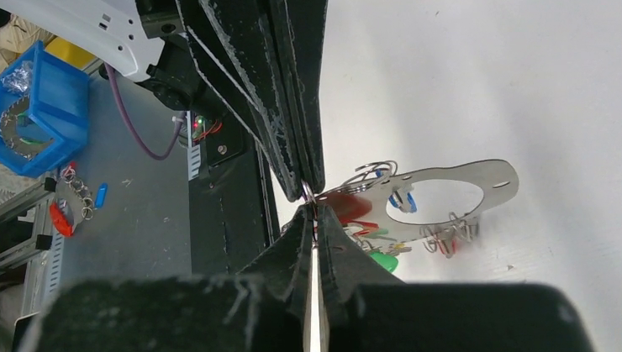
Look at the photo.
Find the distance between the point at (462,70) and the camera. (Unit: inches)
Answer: About 15.7 inches
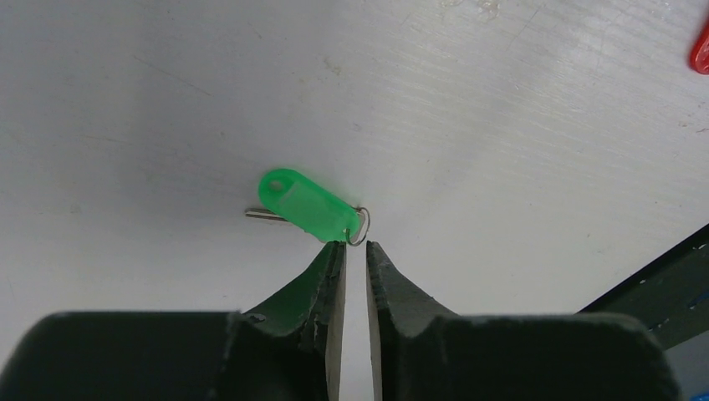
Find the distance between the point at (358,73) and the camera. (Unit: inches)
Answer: About 4.7 inches
